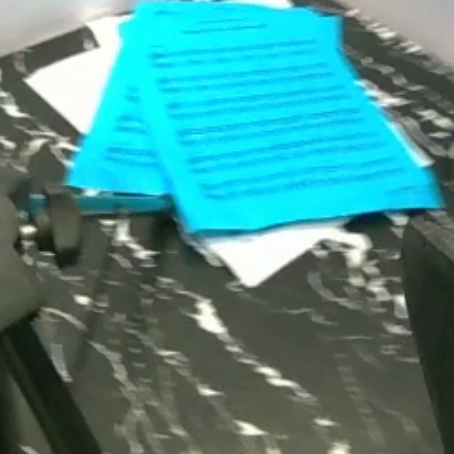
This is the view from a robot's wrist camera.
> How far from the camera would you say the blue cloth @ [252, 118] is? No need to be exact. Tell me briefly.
Somewhere near 25 in.
